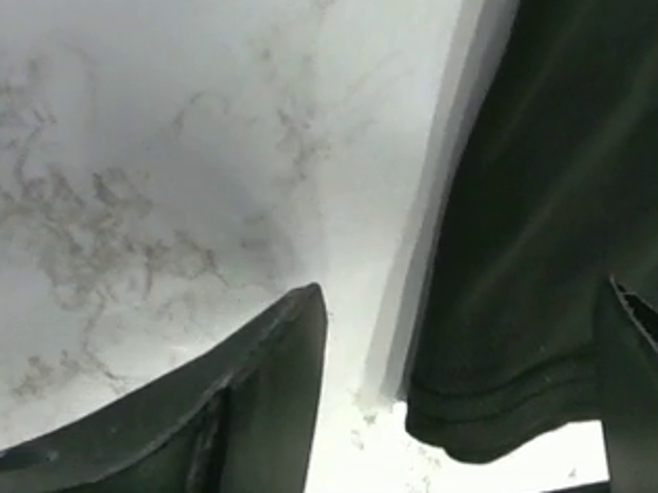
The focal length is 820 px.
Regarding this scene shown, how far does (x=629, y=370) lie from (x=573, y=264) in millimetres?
69

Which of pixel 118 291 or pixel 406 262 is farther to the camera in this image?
pixel 406 262

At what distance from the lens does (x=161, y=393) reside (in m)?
0.099

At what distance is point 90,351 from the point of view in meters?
0.150

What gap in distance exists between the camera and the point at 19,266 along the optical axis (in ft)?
0.453

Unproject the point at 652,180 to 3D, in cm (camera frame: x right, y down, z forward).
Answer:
(7.1, -1.4, 17.2)

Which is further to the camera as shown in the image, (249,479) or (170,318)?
(170,318)

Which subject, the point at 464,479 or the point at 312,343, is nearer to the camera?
the point at 312,343

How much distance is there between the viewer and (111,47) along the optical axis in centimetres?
12.6

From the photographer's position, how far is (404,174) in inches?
6.16

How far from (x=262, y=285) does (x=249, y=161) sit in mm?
26

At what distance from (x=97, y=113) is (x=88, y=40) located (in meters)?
0.011

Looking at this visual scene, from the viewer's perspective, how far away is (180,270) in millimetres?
149

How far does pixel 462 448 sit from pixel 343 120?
8.1 centimetres

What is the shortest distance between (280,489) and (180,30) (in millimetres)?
69

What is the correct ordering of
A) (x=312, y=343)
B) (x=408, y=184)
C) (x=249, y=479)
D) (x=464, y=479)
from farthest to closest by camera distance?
(x=464, y=479)
(x=408, y=184)
(x=312, y=343)
(x=249, y=479)

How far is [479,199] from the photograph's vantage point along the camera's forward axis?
0.527 feet

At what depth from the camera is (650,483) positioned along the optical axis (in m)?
0.098

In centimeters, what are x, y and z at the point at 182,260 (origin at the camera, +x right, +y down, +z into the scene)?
(-2.5, 0.2, 14.8)

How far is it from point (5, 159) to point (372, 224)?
64mm

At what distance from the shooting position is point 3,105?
0.411ft

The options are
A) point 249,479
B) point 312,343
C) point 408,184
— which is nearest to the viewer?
point 249,479

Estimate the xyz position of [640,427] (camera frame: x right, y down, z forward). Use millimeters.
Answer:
(40, 24, 103)
